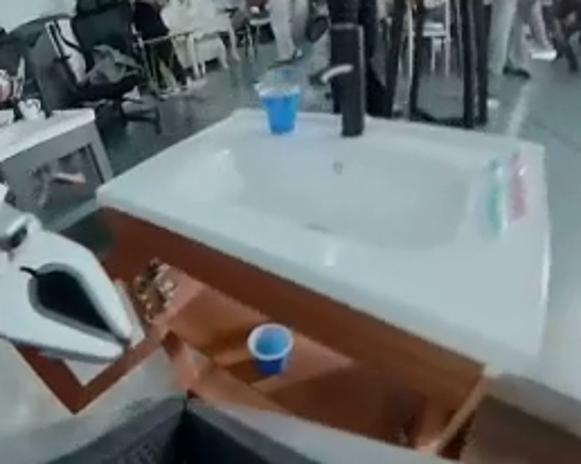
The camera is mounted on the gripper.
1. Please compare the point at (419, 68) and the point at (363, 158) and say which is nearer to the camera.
the point at (363, 158)
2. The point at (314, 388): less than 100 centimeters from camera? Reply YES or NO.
YES
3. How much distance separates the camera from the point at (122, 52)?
208 centimeters
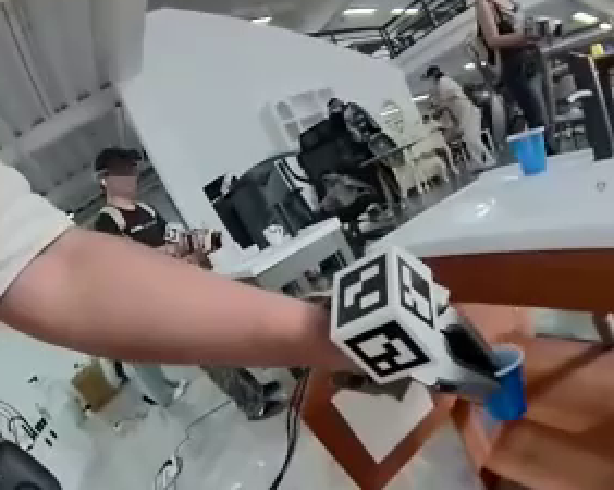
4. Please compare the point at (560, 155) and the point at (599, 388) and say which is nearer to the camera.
the point at (599, 388)
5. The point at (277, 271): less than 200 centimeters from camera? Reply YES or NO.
YES
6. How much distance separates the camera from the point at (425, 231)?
48 centimeters
